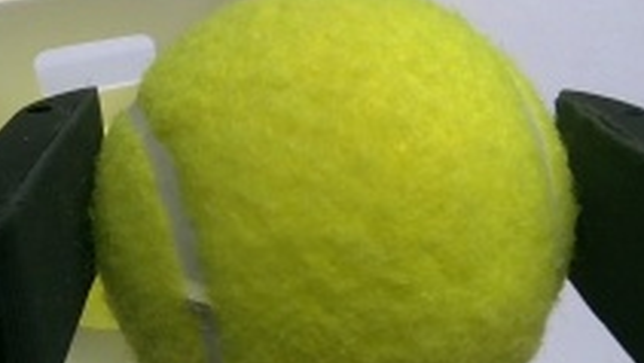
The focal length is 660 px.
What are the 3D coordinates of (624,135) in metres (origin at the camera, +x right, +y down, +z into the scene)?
(0.041, -0.006, 0.092)

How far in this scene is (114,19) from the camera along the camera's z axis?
0.707 ft

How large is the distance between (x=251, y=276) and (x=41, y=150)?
0.036m

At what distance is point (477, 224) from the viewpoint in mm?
65

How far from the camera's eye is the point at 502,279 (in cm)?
6.7

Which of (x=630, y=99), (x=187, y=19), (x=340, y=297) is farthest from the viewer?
(x=630, y=99)

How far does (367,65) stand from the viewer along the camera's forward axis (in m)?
0.066

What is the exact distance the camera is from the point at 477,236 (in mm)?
65

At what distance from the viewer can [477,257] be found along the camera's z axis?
65 mm

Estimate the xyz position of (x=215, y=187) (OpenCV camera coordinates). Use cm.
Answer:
(-1.1, 0.1, 6.5)

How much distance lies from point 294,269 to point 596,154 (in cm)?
5.4

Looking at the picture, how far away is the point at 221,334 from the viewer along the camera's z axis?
68mm

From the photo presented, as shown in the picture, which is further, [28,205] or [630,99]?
[630,99]

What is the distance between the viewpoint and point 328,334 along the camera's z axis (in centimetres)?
6.4

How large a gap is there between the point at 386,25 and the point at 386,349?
0.033 m

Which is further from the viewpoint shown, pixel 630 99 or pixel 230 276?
pixel 630 99

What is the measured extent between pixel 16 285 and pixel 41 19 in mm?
157

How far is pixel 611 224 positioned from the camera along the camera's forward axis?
0.093 m

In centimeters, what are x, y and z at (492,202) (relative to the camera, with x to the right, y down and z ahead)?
(1.7, 0.2, 6.6)

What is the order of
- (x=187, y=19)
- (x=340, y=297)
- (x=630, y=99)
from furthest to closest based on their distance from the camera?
(x=630, y=99), (x=187, y=19), (x=340, y=297)

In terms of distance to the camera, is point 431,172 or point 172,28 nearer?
point 431,172

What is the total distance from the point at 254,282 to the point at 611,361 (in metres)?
0.226
